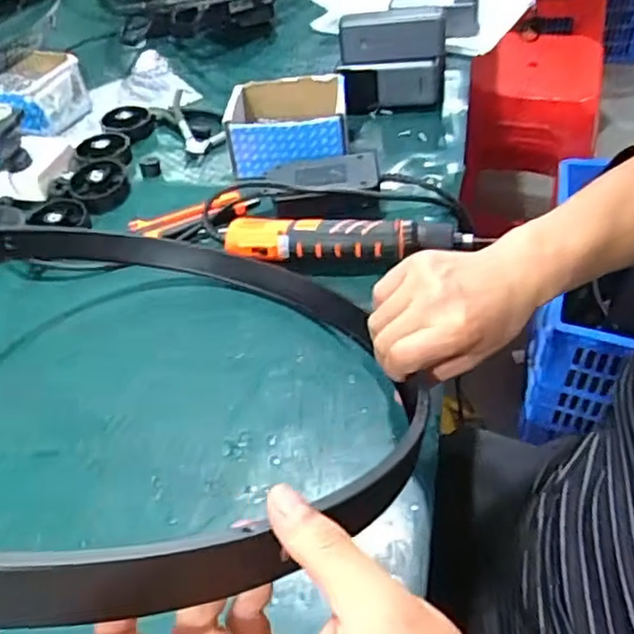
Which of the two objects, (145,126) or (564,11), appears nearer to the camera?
(145,126)

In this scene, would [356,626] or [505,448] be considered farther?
[505,448]

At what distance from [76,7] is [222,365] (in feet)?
2.759

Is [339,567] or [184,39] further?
[184,39]

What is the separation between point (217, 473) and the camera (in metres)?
0.506

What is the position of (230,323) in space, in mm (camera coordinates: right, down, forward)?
(-82, 6, 610)

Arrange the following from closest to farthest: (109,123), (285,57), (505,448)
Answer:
(505,448), (109,123), (285,57)

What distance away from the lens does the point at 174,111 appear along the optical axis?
2.789 ft

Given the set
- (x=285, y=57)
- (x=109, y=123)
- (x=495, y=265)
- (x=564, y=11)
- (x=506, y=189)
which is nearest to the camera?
(x=495, y=265)

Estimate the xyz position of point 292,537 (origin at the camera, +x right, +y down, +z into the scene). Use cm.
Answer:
(-1.0, 8.7, 25.3)

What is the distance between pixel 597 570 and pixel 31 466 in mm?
434

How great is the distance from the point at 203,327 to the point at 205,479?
0.163 m

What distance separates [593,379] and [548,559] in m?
0.660

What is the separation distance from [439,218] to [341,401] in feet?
0.793

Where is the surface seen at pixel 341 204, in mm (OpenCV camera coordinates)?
(25, -117, 664)

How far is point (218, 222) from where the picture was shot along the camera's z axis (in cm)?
69.9

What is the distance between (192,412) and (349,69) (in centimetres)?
46.6

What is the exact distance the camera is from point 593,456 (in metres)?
0.432

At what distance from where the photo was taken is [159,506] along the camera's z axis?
49.1 centimetres

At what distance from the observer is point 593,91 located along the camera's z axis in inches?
48.63

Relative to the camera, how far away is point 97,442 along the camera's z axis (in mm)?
545

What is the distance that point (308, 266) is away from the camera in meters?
0.625

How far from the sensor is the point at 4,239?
580 millimetres
